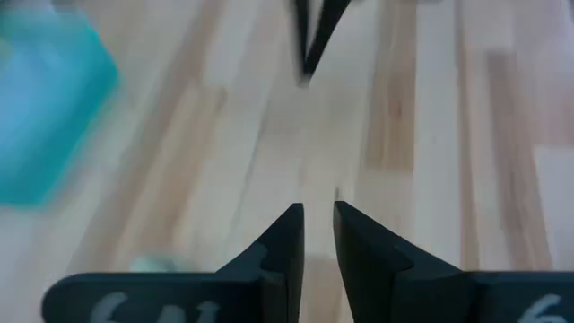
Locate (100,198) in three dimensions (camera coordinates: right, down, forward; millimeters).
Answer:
(-168, 31, 255)

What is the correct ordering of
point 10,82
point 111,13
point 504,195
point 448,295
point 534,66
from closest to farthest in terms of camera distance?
point 448,295
point 504,195
point 534,66
point 10,82
point 111,13

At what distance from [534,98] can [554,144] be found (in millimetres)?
45

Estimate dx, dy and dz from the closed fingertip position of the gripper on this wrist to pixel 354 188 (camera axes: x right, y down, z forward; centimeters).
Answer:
(4.1, 0.0, 11.9)

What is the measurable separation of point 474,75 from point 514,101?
3.9 centimetres

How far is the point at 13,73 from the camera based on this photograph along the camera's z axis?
0.29m

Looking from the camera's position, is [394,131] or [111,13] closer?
[394,131]

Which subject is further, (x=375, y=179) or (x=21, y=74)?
(x=21, y=74)

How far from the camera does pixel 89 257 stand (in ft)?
0.76

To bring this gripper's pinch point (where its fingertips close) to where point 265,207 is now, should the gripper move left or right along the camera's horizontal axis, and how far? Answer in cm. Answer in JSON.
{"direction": "left", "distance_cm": 2.9}

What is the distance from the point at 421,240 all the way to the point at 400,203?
0.099 ft

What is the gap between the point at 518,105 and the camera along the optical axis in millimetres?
241

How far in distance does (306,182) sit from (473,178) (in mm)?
128

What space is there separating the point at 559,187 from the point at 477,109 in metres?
0.08

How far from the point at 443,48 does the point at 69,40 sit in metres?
0.37

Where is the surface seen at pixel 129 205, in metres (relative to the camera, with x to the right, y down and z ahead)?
(-0.138, 0.036, 0.248)

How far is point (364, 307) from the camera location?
0.07 metres

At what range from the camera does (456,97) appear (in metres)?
0.25

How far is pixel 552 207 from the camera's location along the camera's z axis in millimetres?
202

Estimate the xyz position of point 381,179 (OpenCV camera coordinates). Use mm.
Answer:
(72, 12, 228)

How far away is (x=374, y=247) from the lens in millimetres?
69

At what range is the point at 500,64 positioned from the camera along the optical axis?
0.857 feet

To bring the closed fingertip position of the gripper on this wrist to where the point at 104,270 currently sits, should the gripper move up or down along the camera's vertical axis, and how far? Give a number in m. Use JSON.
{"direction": "down", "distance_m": 0.065}

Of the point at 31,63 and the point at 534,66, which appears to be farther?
the point at 31,63

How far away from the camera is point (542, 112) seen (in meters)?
0.23

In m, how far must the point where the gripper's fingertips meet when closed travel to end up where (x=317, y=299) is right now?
0.11

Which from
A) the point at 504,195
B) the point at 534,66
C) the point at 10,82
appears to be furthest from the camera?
the point at 10,82
